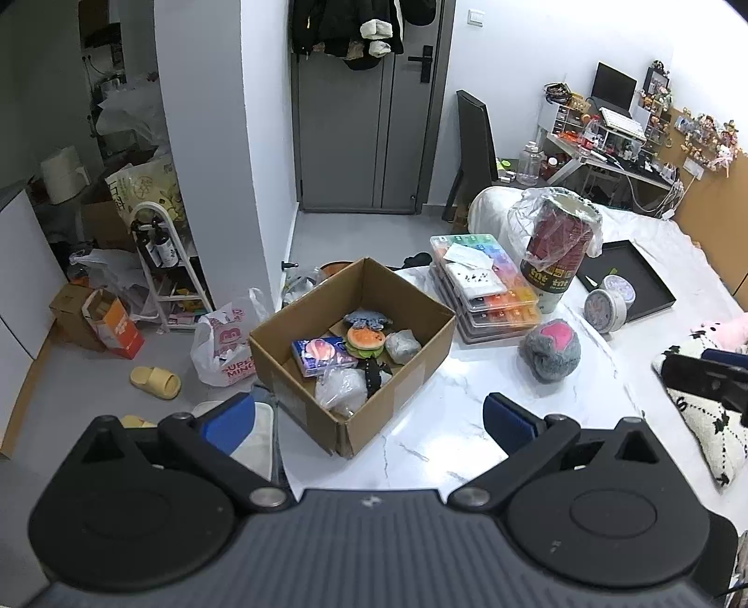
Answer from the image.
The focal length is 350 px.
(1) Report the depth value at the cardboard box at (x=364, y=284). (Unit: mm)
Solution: around 508 mm
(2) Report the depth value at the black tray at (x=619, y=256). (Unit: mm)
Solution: around 1138 mm
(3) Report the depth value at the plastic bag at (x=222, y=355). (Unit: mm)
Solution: around 1054 mm
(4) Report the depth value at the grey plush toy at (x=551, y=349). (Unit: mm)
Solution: around 434 mm
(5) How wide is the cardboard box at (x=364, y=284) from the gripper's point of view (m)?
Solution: around 0.223 m
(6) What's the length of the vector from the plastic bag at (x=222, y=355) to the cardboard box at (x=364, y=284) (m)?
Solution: around 0.744 m
